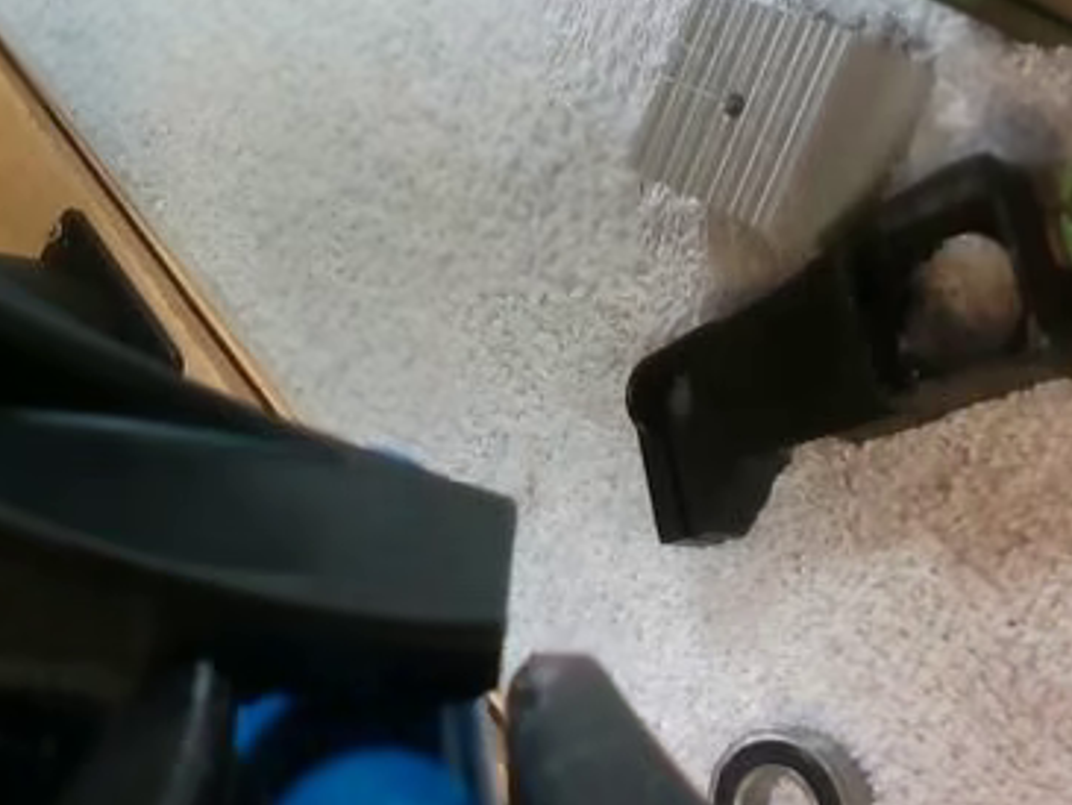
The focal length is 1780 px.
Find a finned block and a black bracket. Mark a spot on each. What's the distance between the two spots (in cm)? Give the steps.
Finned block: pixel (779, 104), depth: about 33.7 cm
Black bracket: pixel (862, 339), depth: about 33.3 cm
Gap in the image plane: about 4.6 cm
Depth gap = 33.7 - 33.3 = 0.4 cm
Distance = sqrt(gap in the image plane^2 + depth gap^2) = sqrt(4.6^2 + 0.4^2) = 4.6 cm
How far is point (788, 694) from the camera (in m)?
0.352
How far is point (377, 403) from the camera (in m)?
0.445
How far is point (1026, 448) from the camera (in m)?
0.323
